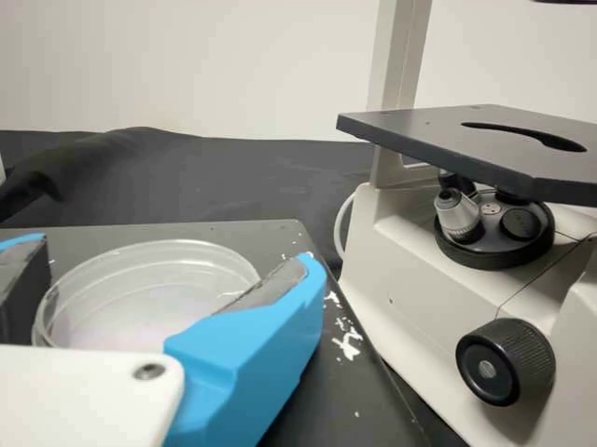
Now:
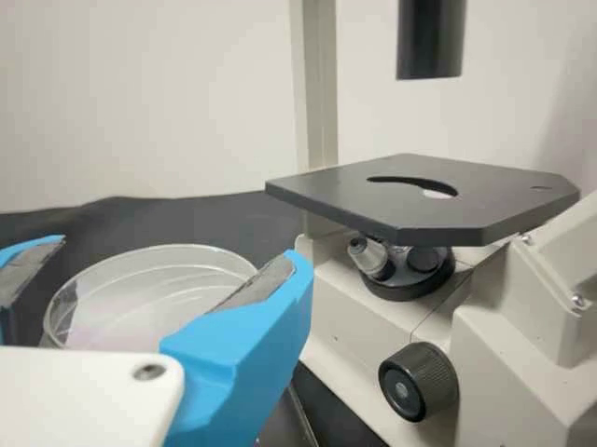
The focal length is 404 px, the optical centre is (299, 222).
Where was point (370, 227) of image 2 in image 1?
[490, 174]
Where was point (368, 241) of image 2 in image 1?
[462, 195]
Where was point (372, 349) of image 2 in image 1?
[439, 318]
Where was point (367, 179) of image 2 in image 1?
[462, 124]
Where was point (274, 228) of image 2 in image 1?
[312, 180]
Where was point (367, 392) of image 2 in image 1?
[427, 366]
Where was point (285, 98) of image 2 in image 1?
[337, 41]
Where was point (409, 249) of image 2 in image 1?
[504, 210]
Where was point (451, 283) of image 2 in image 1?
[550, 256]
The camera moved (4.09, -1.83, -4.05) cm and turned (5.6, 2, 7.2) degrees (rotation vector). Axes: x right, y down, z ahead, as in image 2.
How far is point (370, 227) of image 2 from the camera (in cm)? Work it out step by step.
Match in image 1: (490, 174)
Lens distortion: small
With the camera's turn undone = (490, 174) rotated by (-5.6, -2, -7.2) degrees = (466, 192)
Parallax in x = 466 − 370 = 96 px
Pixels from centre = 466 − 299 = 167 px
Depth = (focal length × move right − pixels from centre × move ahead) / parallax = (404 × 4.09 − 167 × (-4.05)) / 96 = (1652.36 − (-676.35)) / 96 = 2328.71 / 96 = 24.3 cm
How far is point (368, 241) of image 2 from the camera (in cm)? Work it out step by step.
Match in image 1: (462, 195)
Lens distortion: small
With the camera's turn undone = (462, 195) rotated by (-5.6, -2, -7.2) degrees = (443, 216)
Parallax in x = 443 − 368 = 75 px
Pixels from centre = 443 − 299 = 144 px
Depth = (focal length × move right − pixels from centre × move ahead) / parallax = (404 × 4.09 − 144 × (-4.05)) / 75 = (1652.36 − (-583.2)) / 75 = 2235.56 / 75 = 29.8 cm
